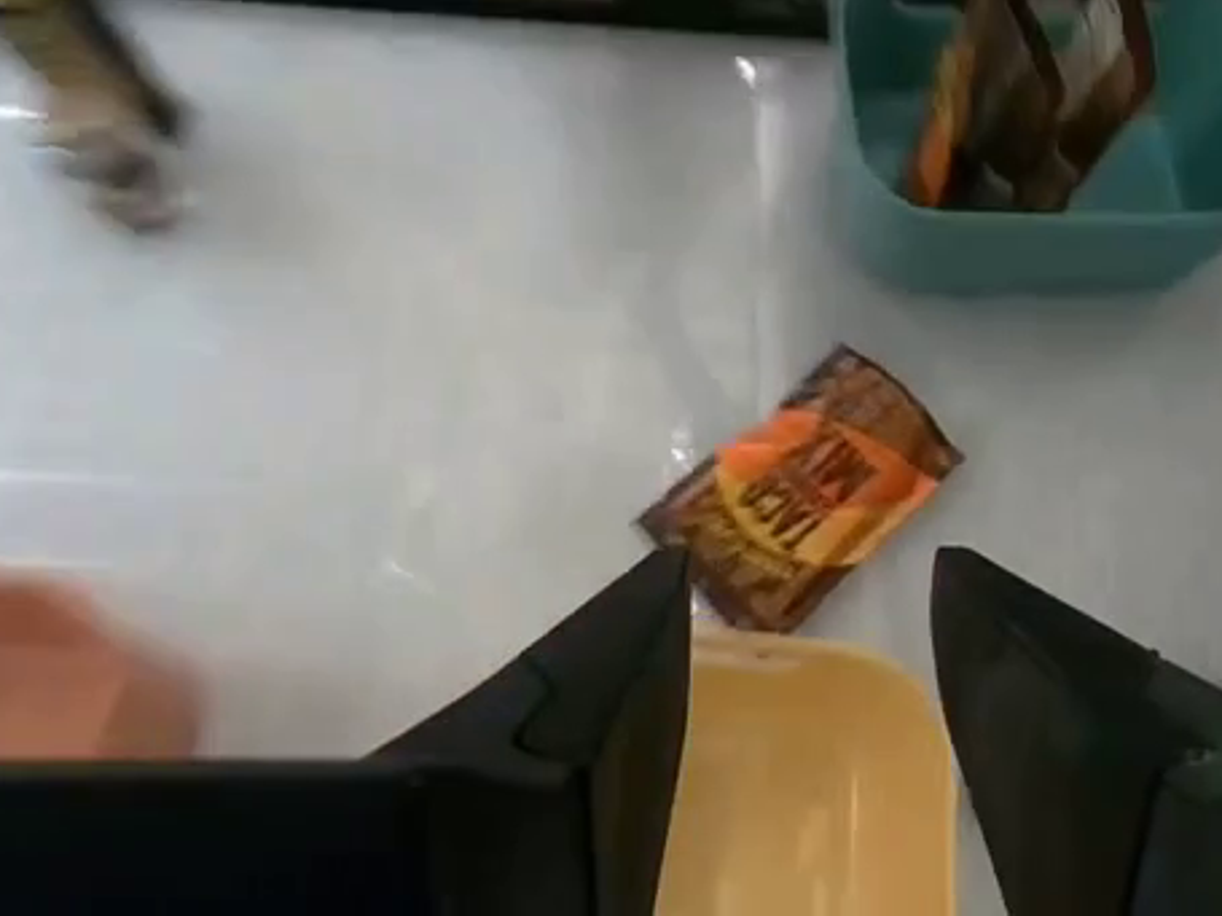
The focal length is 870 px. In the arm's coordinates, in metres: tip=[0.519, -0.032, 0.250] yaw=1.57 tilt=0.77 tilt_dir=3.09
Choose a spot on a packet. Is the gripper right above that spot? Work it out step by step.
Packet: pixel (804, 490)
Going straight down, the gripper lands at: (740, 753)
Offset right in the image ≈ 0.027 m
Offset up in the image ≈ 0.103 m
Image right, in the arm's axes = (cos(yaw), sin(yaw)) = (cos(1.57), sin(1.57)) = (0.001, 1.000)
Image up, in the arm's axes = (-sin(yaw), cos(yaw)) = (-1.000, 0.001)
Move = offset right * image right + offset up * image up = 0.027 * (0.001, 1.000) + 0.103 * (-1.000, 0.001) = (-0.103, 0.027) m
Goal = tip + move = (0.519, -0.032) + (-0.103, 0.027) = (0.416, -0.005) m
Distance to move = sqrt((-0.103)^2 + 0.027^2) = 0.106 m
Lined up (within 0.02 m)? 0.106 >= 0.02, so no
